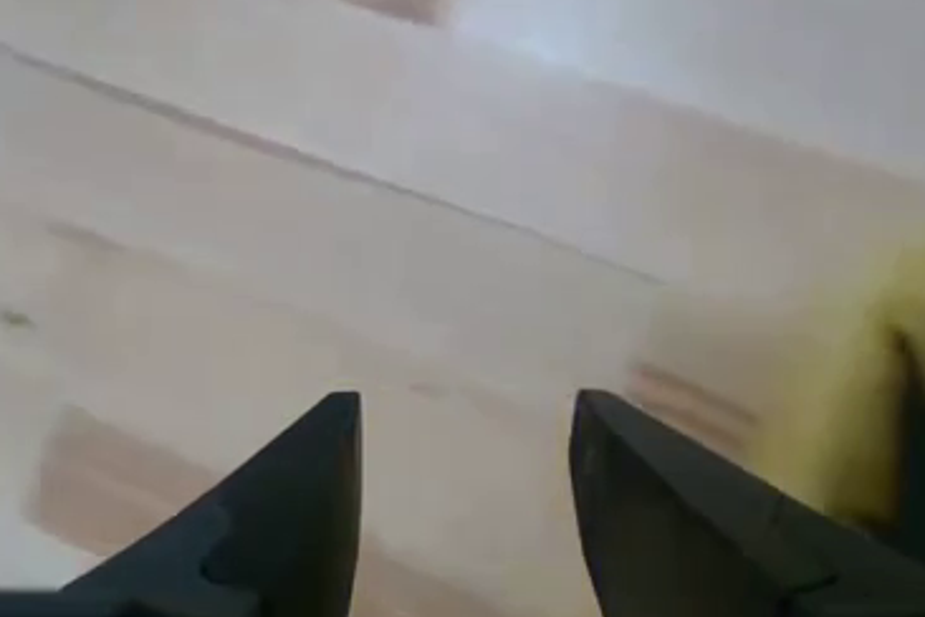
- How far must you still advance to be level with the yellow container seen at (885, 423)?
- 3.2 in
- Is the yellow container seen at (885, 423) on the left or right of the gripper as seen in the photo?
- right
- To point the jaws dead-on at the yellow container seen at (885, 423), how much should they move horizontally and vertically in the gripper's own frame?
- 4.5 in to the right / 1.8 in down
